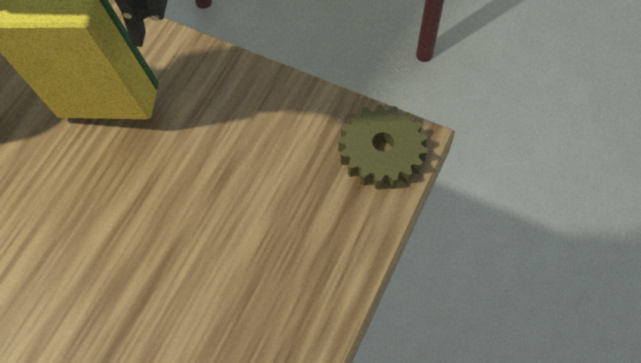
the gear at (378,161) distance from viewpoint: 55.2 cm
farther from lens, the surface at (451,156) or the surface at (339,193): The surface at (451,156)
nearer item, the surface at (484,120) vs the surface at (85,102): The surface at (85,102)
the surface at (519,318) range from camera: 116.0 cm
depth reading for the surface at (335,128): 57.7 cm
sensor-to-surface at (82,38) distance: 47.7 cm
